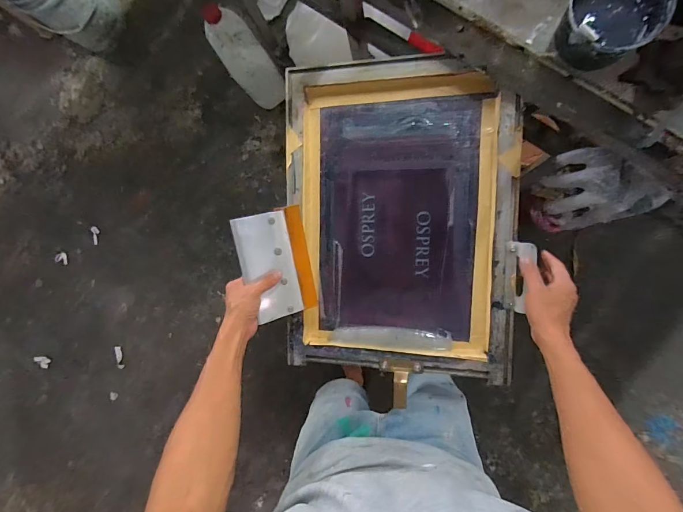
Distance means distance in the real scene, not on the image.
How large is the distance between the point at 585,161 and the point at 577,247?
2.505ft

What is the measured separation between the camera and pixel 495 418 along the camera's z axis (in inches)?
50.70

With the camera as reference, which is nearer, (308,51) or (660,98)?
(660,98)

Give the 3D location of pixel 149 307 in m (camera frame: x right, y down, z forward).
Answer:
(-0.813, 0.216, 1.460)

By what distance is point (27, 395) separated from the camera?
1505 millimetres

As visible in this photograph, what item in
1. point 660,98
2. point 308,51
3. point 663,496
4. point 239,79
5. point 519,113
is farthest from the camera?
point 239,79

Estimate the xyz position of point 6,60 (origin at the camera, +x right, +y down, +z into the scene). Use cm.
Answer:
(-145.1, -84.5, 149.5)

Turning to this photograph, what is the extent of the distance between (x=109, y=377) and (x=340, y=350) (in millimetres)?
1343

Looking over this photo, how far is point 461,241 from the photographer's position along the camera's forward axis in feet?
2.121

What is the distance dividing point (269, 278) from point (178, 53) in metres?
1.319

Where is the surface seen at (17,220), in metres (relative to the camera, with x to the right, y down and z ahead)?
(-1.472, -0.161, 1.568)

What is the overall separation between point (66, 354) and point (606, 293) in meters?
2.155

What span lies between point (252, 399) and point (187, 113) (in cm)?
118.8

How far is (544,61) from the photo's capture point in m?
0.514

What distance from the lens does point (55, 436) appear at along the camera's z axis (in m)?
1.521

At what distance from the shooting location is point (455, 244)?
2.133 feet

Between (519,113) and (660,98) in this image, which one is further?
(519,113)

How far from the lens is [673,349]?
1137 millimetres

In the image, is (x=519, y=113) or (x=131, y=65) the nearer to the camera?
(x=519, y=113)

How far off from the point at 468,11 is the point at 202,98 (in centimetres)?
122.3

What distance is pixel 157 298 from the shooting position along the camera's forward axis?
145.8 centimetres

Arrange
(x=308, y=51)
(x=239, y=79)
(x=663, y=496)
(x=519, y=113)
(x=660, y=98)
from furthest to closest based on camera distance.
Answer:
(x=239, y=79) → (x=308, y=51) → (x=519, y=113) → (x=660, y=98) → (x=663, y=496)

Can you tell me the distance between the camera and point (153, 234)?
1.475m
